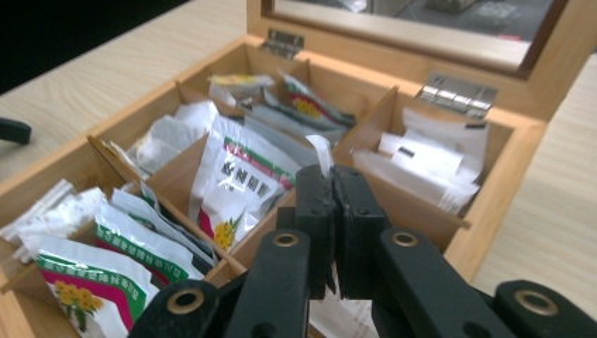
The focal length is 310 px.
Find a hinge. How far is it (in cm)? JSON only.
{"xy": [466, 97], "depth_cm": 17.3}
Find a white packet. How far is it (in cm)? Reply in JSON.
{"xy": [102, 289], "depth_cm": 13.4}
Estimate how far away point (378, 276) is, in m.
0.07
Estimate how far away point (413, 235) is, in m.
0.07
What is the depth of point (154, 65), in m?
0.40
